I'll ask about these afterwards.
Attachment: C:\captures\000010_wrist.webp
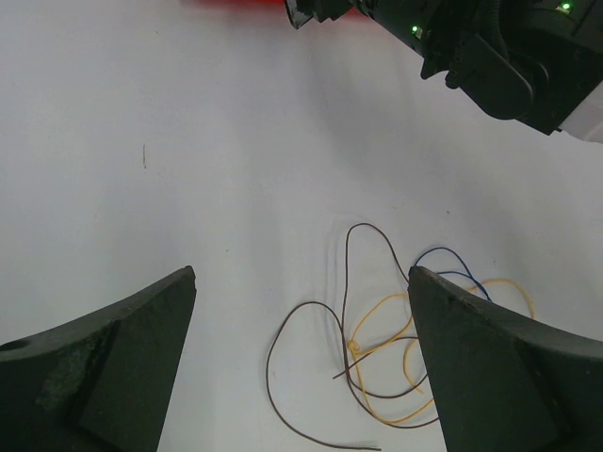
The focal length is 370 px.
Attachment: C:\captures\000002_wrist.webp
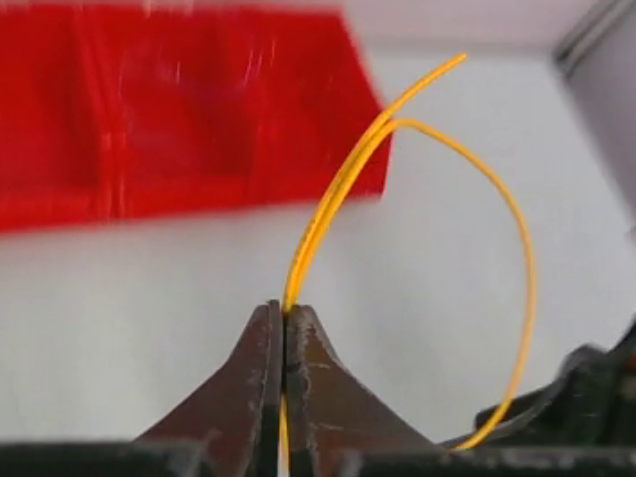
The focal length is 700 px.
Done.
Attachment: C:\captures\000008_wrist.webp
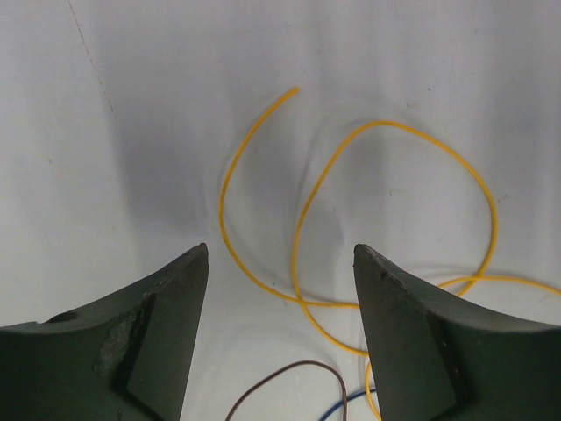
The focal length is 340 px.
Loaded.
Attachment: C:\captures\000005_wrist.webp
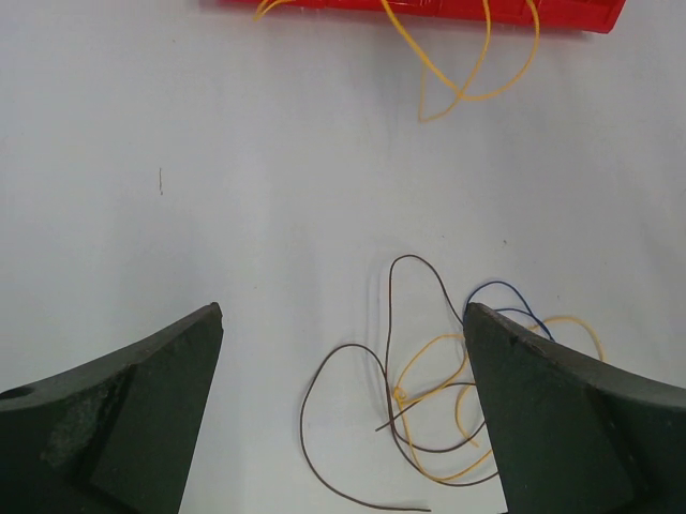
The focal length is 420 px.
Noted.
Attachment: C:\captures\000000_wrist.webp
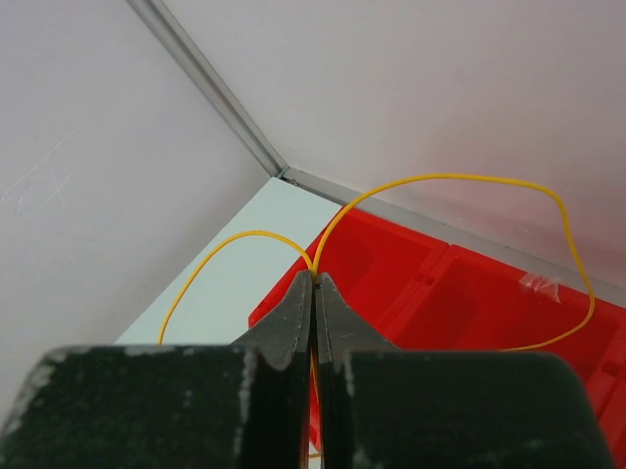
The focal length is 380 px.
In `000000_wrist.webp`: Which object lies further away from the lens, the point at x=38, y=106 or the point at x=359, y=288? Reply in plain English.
Out of the point at x=38, y=106 and the point at x=359, y=288, the one further from the camera is the point at x=38, y=106.
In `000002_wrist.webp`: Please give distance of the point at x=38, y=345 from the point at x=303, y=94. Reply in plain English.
The straight-line distance between the point at x=38, y=345 and the point at x=303, y=94 is 33.7 centimeters.
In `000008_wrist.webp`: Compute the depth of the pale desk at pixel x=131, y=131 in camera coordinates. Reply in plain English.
Along the camera's viewing axis, the pale desk at pixel x=131, y=131 is 15.0 centimeters out.
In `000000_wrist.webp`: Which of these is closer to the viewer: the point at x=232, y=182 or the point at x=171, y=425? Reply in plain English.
Checking the point at x=232, y=182 against the point at x=171, y=425, the one with less depth is the point at x=171, y=425.
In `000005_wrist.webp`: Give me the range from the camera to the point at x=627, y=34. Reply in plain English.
The depth of the point at x=627, y=34 is 55.6 centimeters.
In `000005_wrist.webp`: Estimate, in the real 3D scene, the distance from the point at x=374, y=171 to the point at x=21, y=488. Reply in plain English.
The 3D distance between the point at x=374, y=171 and the point at x=21, y=488 comes to 37.9 centimeters.
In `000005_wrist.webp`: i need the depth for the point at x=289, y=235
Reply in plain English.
The point at x=289, y=235 sits 37.6 centimeters from the camera.
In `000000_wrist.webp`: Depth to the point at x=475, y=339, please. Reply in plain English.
Measured from the camera, the point at x=475, y=339 is 30.4 centimeters away.
